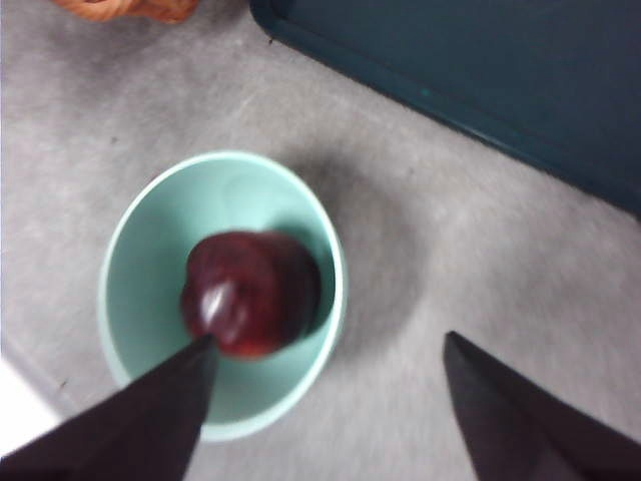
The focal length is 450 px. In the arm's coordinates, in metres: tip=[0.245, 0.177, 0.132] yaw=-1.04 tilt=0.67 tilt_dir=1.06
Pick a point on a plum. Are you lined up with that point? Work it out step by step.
Plum: pixel (251, 293)
Where the gripper would land if lowered straight down: (409, 341)
Offset right in the image ≈ -0.056 m
Offset up in the image ≈ 0.020 m
Image right, in the arm's axes = (cos(yaw), sin(yaw)) = (cos(-1.04), sin(-1.04)) = (0.506, -0.862)
Image up, in the arm's axes = (-sin(yaw), cos(yaw)) = (0.862, 0.506)
Move = offset right × image right + offset up × image up = -0.056 × (0.506, -0.862) + 0.020 × (0.862, 0.506) = (-0.011, 0.058) m
New position = tip + move = (0.245, 0.177) + (-0.011, 0.058) = (0.234, 0.235) m
Distance to move = √((-0.011)² + 0.058²) = 0.059 m
Lined up (within 0.02 m)? 0.059 ≥ 0.02, so no
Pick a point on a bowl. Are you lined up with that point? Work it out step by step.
Bowl: pixel (151, 230)
Where the gripper would land if lowered straight down: (409, 341)
Offset right in the image ≈ -0.121 m
Offset up in the image ≈ 0.053 m
Image right, in the arm's axes = (cos(yaw), sin(yaw)) = (cos(-1.04), sin(-1.04)) = (0.506, -0.862)
Image up, in the arm's axes = (-sin(yaw), cos(yaw)) = (0.862, 0.506)
Move = offset right × image right + offset up × image up = -0.121 × (0.506, -0.862) + 0.053 × (0.862, 0.506) = (-0.016, 0.131) m
New position = tip + move = (0.245, 0.177) + (-0.016, 0.131) = (0.229, 0.308) m
Distance to move = √((-0.016)² + 0.131²) = 0.132 m
Lined up (within 0.02 m)? 0.132 ≥ 0.02, so no
